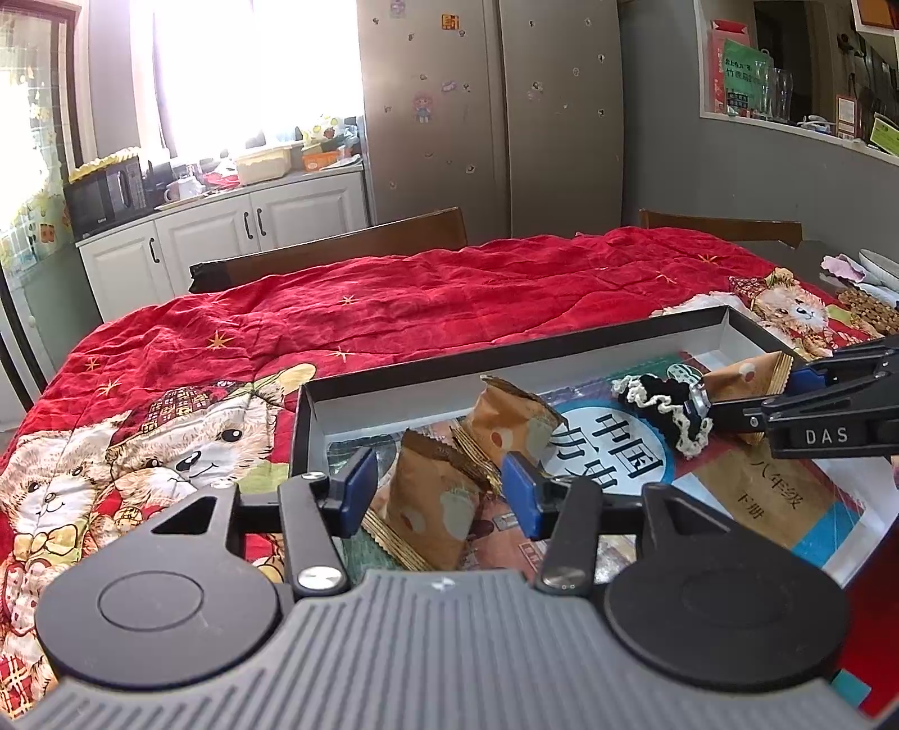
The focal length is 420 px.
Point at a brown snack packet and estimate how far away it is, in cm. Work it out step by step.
Location: (507, 419)
Edge pixels: (475, 403), (544, 449)
Apparent size = √((544 − 475)² + (449 − 403)²) = 83 px
Physical size ≈ 4.0 cm
Distance from the camera = focal length × physical size ÷ apparent size = 420 × 4.0 ÷ 83 = 20.2 cm
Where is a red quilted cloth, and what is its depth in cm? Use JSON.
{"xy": [198, 356], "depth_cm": 33.4}
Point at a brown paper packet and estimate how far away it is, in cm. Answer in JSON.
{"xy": [432, 500], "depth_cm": 15.8}
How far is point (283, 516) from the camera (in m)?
0.081
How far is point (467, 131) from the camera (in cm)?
117.6
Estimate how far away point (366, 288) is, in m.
0.420
